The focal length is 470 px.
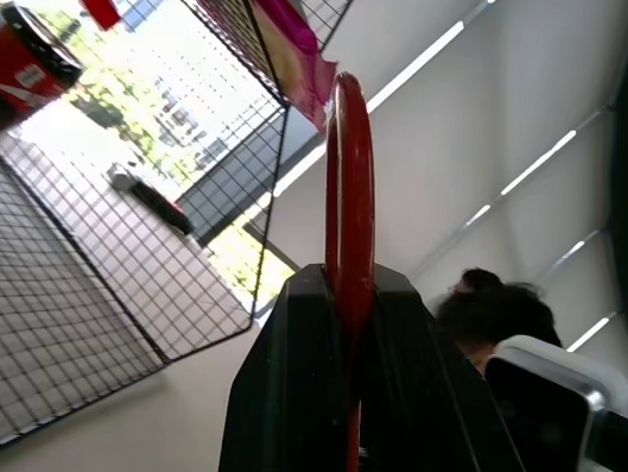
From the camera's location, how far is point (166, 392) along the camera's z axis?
1.087 ft

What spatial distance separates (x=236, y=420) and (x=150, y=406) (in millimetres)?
271

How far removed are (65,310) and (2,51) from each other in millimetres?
168

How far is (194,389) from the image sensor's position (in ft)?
1.210

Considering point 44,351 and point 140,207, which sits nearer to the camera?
point 44,351

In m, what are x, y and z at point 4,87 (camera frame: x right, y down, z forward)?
(-0.198, -0.096, 0.293)

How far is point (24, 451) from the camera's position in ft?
0.630

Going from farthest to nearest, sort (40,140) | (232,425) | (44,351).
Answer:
(40,140)
(44,351)
(232,425)

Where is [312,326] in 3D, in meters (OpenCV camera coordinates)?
(0.000, 0.014, 0.070)

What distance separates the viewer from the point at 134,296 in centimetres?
39.9

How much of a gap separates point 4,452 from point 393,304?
19.3 cm

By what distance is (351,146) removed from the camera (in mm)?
78

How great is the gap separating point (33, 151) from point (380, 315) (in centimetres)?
48.0

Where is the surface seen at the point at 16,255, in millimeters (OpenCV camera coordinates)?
(-194, 12, 296)

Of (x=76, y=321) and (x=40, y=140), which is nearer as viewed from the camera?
(x=76, y=321)

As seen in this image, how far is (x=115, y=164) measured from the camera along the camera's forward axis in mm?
631

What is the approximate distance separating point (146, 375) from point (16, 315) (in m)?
0.103

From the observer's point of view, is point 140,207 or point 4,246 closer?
point 4,246

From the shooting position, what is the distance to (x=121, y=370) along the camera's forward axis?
0.989 feet

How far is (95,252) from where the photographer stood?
0.400 m

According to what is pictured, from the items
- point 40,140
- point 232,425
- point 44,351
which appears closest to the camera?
point 232,425

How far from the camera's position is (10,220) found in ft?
1.069

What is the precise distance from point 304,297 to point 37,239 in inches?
13.12
